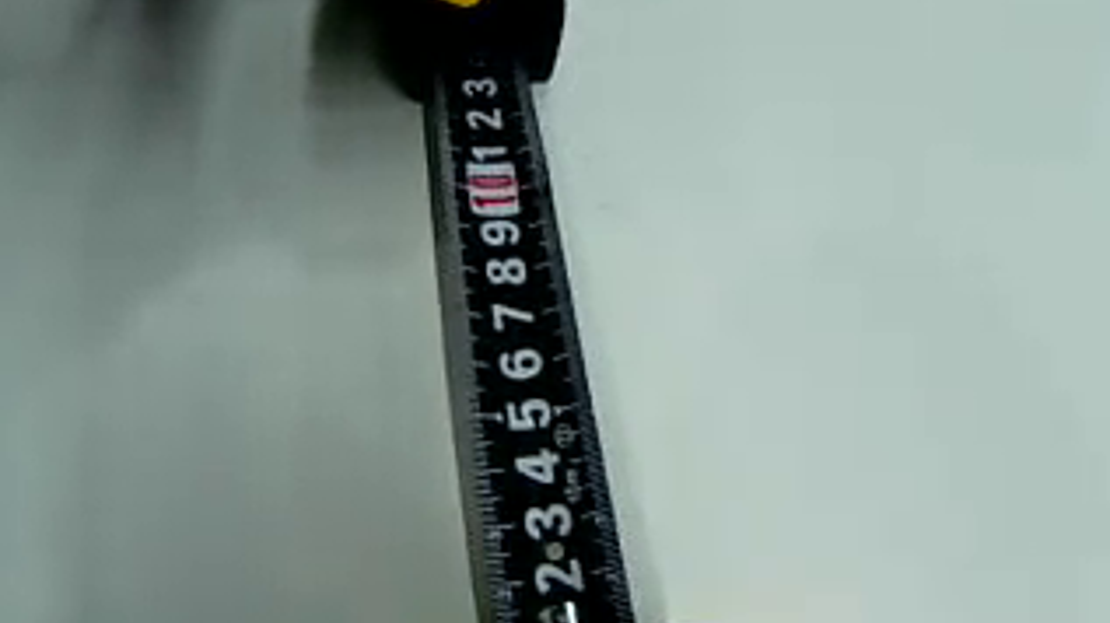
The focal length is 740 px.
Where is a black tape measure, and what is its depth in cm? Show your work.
Pixel: (537, 488)
Edge pixels: (453, 393), (583, 368)
Apparent span = sqrt((583 - 453)^2 + (393 - 368)^2) = 132 px
Real span: about 2.4 cm
Depth = focal length * real span / apparent span = 740 * 2.4 / 132 = 13.5 cm
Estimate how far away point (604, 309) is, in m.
0.155
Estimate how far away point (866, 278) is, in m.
0.157
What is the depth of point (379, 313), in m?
0.156
